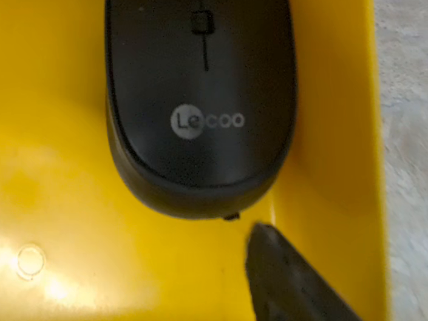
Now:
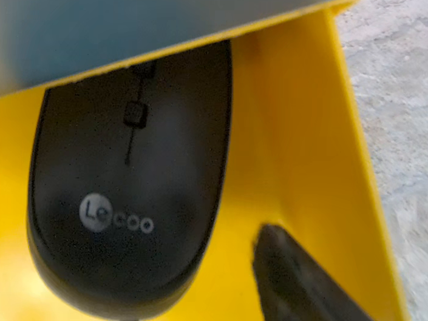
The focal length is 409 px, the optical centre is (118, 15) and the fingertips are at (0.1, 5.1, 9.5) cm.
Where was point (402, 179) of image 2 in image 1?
[382, 100]
